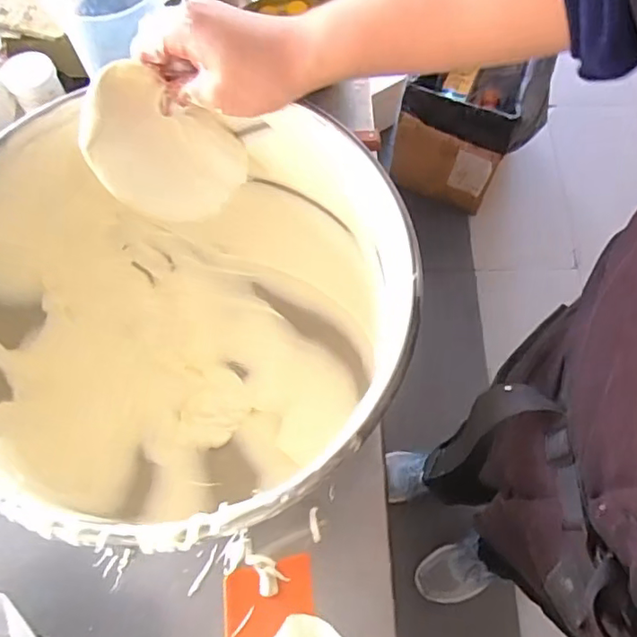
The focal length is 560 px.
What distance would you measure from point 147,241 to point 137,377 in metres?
0.156

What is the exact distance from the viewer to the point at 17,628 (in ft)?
1.439

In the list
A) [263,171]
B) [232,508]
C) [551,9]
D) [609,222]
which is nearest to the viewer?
[232,508]

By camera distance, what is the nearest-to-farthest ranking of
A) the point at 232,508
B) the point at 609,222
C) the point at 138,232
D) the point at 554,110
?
the point at 232,508 < the point at 138,232 < the point at 554,110 < the point at 609,222

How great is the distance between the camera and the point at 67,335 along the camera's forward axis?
59.2 centimetres

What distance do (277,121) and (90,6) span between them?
0.480 meters

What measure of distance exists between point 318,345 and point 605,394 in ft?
1.317

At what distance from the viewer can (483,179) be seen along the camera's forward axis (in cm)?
164.4

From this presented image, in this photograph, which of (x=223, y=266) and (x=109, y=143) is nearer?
(x=109, y=143)

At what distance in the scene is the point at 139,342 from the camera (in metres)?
0.657

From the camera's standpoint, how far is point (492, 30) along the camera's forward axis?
1.280ft

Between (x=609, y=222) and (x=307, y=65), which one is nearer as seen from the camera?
(x=307, y=65)

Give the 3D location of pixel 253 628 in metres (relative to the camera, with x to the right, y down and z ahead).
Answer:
(-0.068, 0.326, 0.588)

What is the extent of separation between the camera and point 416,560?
1362mm

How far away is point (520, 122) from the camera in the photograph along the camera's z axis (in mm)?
1442

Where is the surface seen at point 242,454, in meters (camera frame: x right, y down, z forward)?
(-0.084, 0.150, 0.616)

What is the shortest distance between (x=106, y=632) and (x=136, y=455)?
189 mm

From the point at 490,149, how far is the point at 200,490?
1.301 meters

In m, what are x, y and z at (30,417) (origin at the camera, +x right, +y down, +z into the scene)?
(-0.262, 0.090, 0.507)

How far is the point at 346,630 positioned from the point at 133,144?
1.686 ft

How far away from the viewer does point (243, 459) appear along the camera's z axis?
23.99 inches

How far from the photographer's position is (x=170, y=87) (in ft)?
1.439
